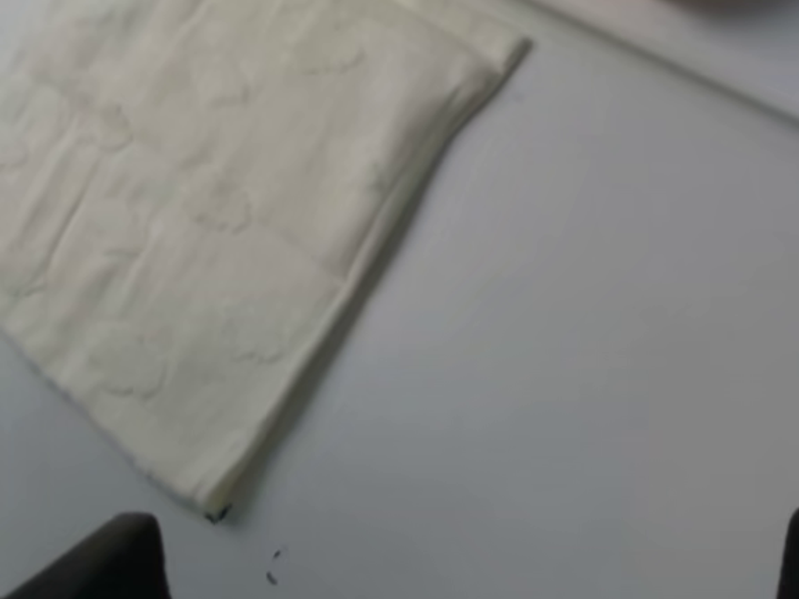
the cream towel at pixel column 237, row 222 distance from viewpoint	369 millimetres
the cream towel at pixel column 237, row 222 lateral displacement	86 millimetres left
